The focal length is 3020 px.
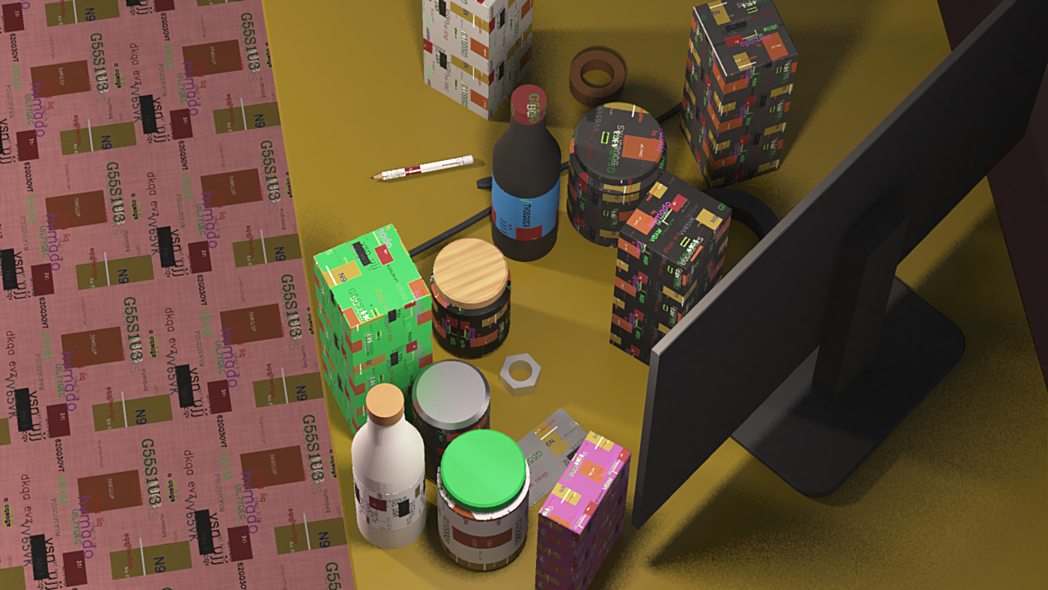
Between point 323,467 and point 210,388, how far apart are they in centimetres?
17.6

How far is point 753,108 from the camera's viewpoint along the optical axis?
2664mm

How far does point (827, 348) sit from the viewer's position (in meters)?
2.592

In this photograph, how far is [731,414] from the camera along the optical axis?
99.15 inches

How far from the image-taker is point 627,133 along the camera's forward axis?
8.713 feet

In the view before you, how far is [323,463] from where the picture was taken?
3657 mm

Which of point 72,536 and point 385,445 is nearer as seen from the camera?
point 385,445

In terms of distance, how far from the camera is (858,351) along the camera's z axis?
261.1 centimetres

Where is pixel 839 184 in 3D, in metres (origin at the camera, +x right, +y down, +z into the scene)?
(0.243, -0.085, 2.323)

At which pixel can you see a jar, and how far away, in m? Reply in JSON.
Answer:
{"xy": [470, 298], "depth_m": 2.595}

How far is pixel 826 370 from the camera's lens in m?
2.624

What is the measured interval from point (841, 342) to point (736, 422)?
0.114 meters

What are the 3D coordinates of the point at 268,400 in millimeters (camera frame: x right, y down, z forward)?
(-313, 129, 3696)

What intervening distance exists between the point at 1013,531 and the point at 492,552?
1.495 ft

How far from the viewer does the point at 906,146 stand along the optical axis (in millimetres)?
2408

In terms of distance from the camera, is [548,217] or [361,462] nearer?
[361,462]

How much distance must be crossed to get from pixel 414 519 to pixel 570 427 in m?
0.178
